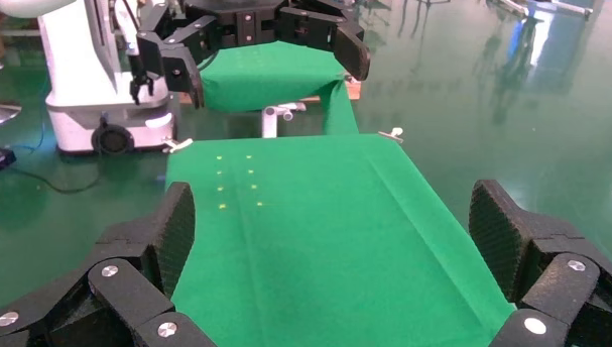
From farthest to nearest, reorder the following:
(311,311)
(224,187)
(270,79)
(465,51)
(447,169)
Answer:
(465,51)
(447,169)
(270,79)
(224,187)
(311,311)

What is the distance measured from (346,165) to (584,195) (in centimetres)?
145.5

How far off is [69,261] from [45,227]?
231 millimetres

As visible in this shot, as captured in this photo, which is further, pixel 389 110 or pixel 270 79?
pixel 389 110

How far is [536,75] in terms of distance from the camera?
2994 mm

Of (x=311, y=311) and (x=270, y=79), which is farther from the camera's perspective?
(x=270, y=79)

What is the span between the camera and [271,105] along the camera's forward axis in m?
1.480

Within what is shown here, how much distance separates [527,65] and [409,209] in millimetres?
2810

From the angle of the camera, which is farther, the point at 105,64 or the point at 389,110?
the point at 389,110

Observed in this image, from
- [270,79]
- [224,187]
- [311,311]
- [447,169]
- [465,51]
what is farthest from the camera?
[465,51]

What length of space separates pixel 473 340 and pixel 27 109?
257.3 cm

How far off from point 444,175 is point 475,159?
0.227 metres

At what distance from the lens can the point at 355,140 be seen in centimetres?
108.4

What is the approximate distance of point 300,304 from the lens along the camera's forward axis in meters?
0.673

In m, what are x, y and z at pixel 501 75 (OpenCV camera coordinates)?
(1.339, -0.674, 2.993)

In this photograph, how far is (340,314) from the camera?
2.162 ft

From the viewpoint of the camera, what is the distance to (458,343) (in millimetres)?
622

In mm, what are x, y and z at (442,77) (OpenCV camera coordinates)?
(916, -649, 2951)

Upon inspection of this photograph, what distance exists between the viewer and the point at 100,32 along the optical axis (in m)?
1.695

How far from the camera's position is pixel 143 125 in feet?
6.293

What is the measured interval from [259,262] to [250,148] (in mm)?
377

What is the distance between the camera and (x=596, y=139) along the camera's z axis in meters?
2.298

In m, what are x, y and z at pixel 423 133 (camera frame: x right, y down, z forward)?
(0.629, -0.213, 2.348)
